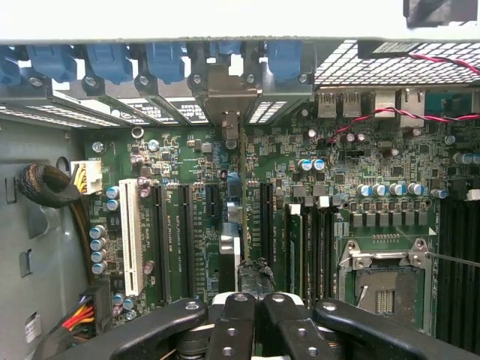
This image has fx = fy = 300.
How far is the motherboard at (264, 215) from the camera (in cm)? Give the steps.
Physical size ≈ 27.3 cm
Opposite edges: (90, 211), (439, 220)
Size in pixels = √((439 - 90)² + (220 - 211)²) = 349 px
Depth = focal length × physical size / size in pixels = 300 × 27.3 / 349 = 23.5 cm
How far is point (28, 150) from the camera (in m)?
0.171
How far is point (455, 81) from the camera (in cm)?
18.7
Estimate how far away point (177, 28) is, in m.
0.073
